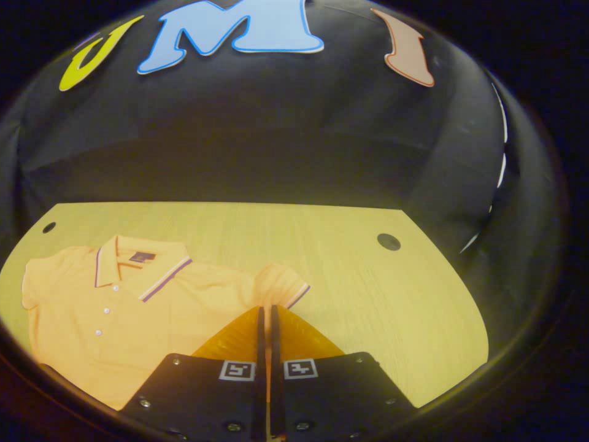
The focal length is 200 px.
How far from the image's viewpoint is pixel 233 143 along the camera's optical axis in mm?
316

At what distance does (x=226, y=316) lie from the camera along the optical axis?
0.191 metres

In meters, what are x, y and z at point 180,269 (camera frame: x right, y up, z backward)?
(-0.159, -0.077, -0.233)

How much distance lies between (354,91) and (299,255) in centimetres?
34.7

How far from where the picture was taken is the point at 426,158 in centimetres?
38.1

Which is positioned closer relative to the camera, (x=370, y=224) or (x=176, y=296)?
(x=176, y=296)

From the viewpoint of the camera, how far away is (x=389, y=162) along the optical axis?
0.383 meters

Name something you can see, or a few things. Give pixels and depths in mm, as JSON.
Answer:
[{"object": "table", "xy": [338, 258], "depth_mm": 303}]

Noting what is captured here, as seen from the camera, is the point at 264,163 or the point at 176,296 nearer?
the point at 176,296

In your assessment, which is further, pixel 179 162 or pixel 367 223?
pixel 367 223

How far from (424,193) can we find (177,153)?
0.586 metres

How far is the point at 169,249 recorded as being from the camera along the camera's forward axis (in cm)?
25.0

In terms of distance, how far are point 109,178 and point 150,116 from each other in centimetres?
20.7

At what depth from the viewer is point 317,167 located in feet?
1.229

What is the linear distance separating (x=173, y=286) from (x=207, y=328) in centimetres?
8.1

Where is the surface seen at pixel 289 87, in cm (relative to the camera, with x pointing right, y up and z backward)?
(0.2, 25.6, -25.8)

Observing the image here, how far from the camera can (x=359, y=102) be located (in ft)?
0.944

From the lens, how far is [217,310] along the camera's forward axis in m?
0.195
